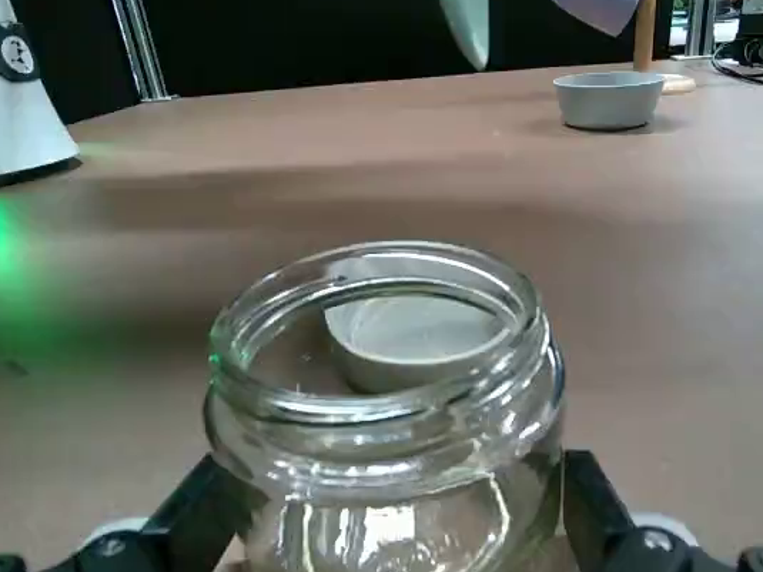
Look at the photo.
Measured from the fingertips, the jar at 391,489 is 5 centimetres away.
